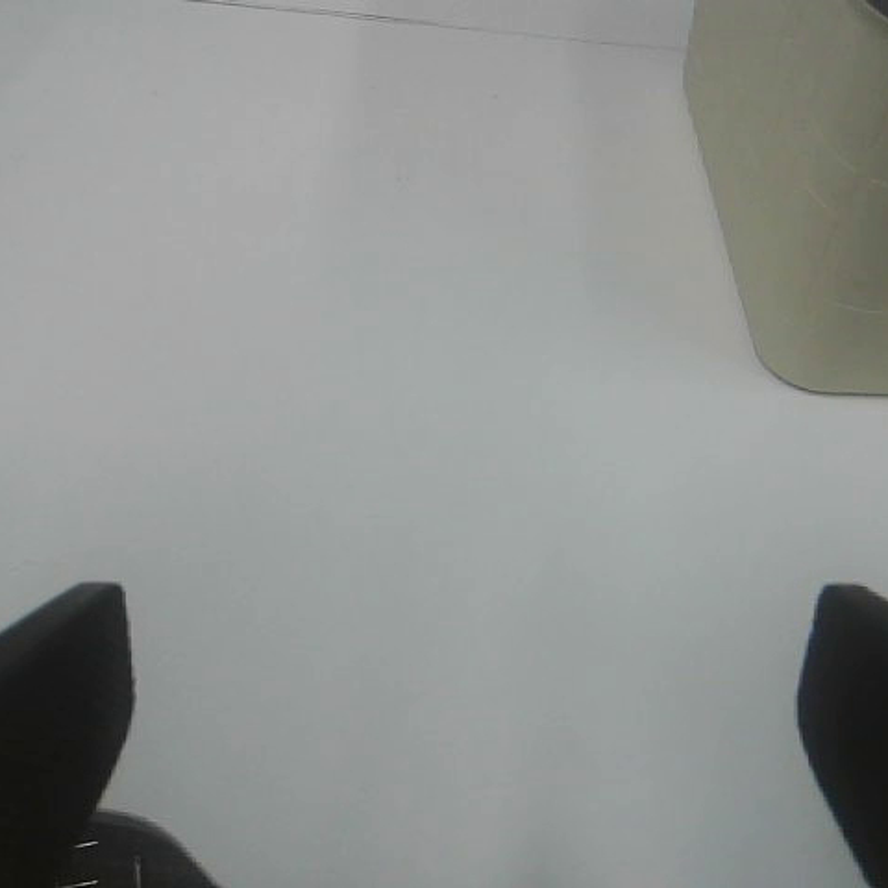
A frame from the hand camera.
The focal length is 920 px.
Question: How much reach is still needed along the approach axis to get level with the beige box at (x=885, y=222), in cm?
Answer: 28 centimeters

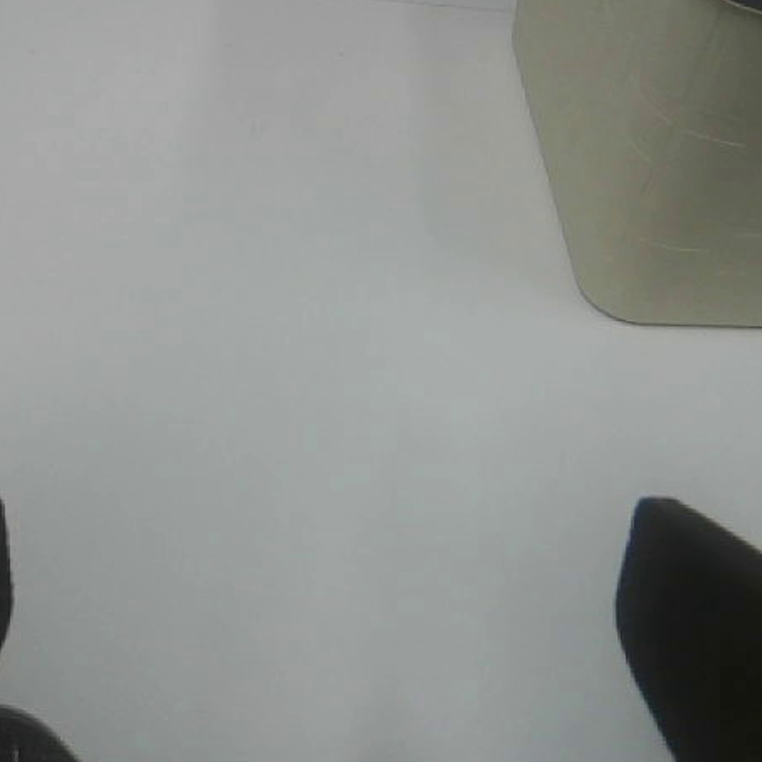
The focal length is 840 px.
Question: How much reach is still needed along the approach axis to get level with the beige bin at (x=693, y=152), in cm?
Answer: 28 centimeters

